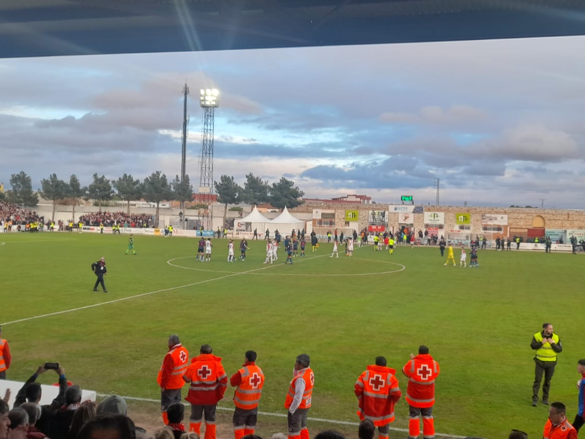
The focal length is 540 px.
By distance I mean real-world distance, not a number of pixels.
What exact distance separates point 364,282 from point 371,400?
18681mm

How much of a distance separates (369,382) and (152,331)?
922cm

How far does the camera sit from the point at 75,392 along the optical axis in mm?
5978

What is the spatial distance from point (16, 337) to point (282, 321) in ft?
24.2

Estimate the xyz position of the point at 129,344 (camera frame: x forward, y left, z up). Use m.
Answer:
(14.29, 4.19, -3.23)

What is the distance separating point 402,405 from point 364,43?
290 inches

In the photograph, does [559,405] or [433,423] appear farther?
[433,423]

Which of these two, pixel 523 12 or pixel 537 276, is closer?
pixel 523 12

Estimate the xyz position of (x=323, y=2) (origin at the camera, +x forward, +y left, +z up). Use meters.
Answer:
(5.85, -0.34, 2.37)

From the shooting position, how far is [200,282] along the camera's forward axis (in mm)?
25969

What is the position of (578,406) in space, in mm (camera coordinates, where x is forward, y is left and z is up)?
(9281, -5054, -3296)

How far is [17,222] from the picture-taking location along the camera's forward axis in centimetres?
7152

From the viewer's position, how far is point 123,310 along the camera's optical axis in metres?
18.7

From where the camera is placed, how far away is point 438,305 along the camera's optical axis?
2044cm

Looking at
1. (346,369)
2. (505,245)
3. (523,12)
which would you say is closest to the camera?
(523,12)

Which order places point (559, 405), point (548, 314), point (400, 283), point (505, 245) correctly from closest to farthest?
1. point (559, 405)
2. point (548, 314)
3. point (400, 283)
4. point (505, 245)

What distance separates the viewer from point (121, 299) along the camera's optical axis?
20.9 metres

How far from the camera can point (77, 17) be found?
6340mm

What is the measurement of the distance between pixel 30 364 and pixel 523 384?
1089 centimetres

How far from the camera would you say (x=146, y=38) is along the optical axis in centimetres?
661

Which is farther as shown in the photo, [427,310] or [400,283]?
[400,283]

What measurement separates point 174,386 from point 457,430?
480 cm

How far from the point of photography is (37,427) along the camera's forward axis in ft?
19.8
